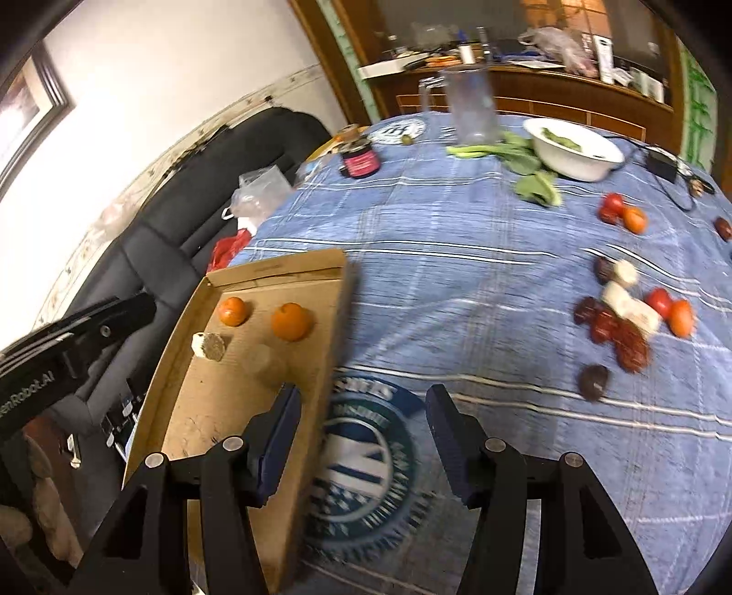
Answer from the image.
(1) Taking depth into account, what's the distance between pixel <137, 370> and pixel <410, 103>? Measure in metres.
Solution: Roughly 1.540 metres.
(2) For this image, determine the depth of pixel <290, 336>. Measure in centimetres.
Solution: It's 25.3 centimetres away.
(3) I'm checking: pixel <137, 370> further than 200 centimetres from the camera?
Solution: no
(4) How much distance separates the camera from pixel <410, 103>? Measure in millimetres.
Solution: The depth is 909 millimetres.
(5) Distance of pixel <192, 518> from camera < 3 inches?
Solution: no
